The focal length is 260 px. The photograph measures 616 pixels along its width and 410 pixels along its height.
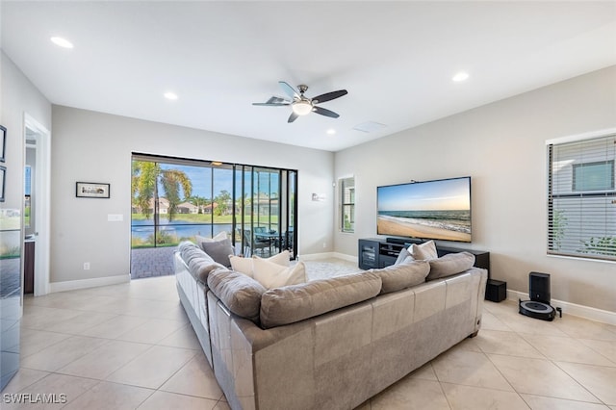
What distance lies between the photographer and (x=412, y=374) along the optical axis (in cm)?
202

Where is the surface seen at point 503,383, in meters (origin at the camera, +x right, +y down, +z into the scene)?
(1.44, 1.32, 1.93)

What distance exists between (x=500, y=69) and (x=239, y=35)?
9.44 ft

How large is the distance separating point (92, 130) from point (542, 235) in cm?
684

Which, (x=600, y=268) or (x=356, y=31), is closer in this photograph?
(x=356, y=31)

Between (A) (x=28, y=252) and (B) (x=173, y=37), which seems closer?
(B) (x=173, y=37)

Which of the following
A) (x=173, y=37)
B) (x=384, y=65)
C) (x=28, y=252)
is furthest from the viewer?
(x=28, y=252)

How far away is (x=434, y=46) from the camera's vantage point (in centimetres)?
255

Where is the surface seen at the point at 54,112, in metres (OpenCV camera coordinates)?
(-3.90, -1.43, 4.02)

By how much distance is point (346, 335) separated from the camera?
1528mm

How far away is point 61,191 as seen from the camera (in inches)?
160

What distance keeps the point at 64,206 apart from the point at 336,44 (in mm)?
4648

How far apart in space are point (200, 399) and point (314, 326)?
1.07 metres

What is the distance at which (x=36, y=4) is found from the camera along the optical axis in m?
2.05

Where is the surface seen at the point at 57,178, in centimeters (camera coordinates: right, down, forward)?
(-387, -41, 404)

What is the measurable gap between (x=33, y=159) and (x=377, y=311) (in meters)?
6.36

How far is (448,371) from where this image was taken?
2.07 m

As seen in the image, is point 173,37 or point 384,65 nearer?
point 173,37

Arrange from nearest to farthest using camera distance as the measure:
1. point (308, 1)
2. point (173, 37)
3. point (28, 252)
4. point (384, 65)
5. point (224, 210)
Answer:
point (308, 1), point (173, 37), point (384, 65), point (28, 252), point (224, 210)

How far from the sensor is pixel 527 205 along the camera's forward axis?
355 centimetres

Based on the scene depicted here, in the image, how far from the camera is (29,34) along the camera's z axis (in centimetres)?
238

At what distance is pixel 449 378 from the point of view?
1.97 m

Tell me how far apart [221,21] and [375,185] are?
4.42m
